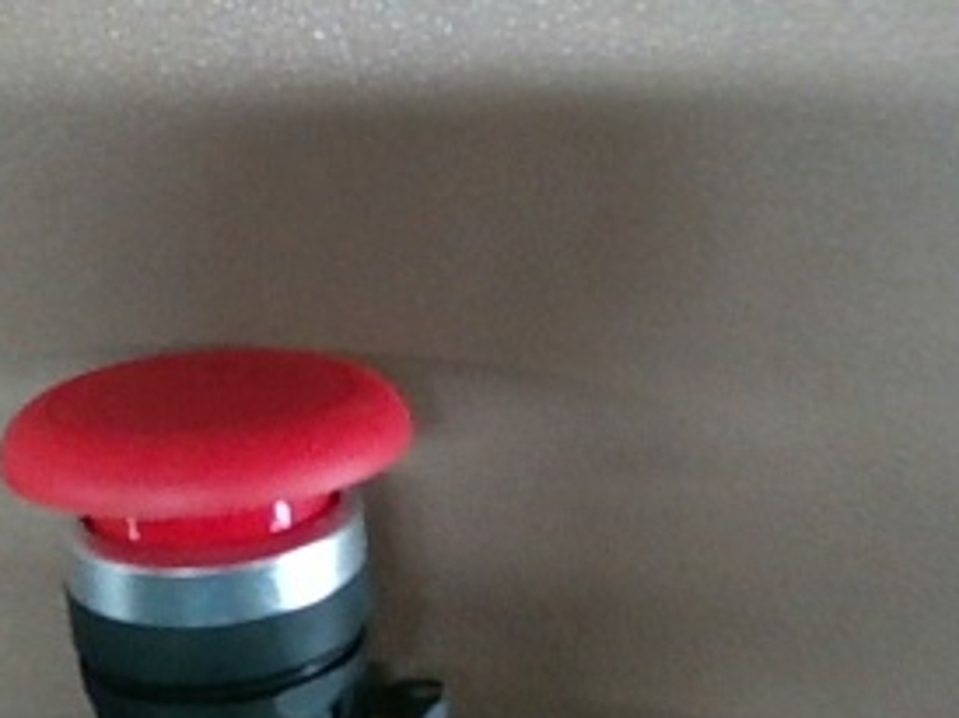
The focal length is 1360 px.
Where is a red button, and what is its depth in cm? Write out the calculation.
Position in the image: (208, 443)
Opposite edges: (0, 460), (409, 436)
Size in the image = sqrt((409 - 0)^2 + (460 - 436)^2) = 410 px
True size: about 3.8 cm
Depth = focal length * true size / size in the image = 1360 * 3.8 / 410 = 12.6 cm
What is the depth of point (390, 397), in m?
0.135
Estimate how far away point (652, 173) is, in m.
0.139
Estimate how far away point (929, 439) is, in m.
0.141
